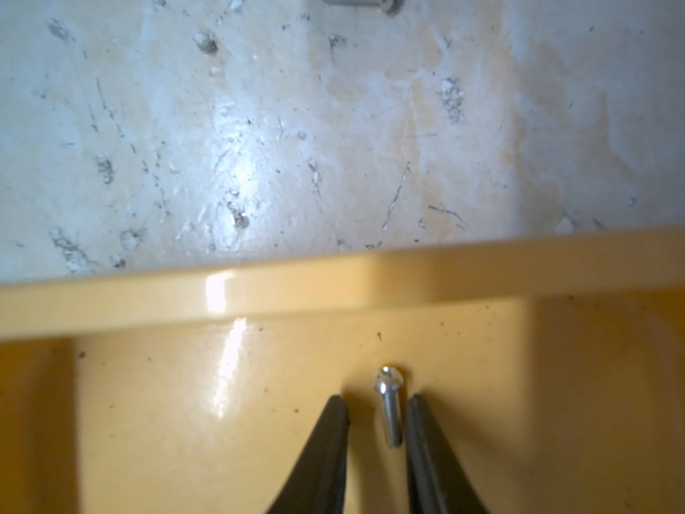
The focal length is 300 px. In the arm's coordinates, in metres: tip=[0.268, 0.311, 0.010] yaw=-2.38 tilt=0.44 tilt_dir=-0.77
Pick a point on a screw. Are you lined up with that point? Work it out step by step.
Screw: pixel (389, 378)
Where the gripper would land: (362, 415)
Error right in the image ~ 0.009 m
Error up in the image ~ 0.014 m
Image right, in the arm's axes = (cos(yaw), sin(yaw)) = (cos(-2.38), sin(-2.38)) = (-0.724, -0.690)
Image up, in the arm's axes = (-sin(yaw), cos(yaw)) = (0.690, -0.724)
Move = error right * image right + error up * image up = 0.009 * (-0.724, -0.690) + 0.014 * (0.690, -0.724) = (0.003, -0.016) m
Goal = tip + move = (0.268, 0.311) + (0.003, -0.016) = (0.271, 0.295) m
Length of the move = sqrt(0.003**2 + (-0.016)**2) = 0.016 m
Lined up (within 0.02 m)? 0.016 < 0.02, so yes
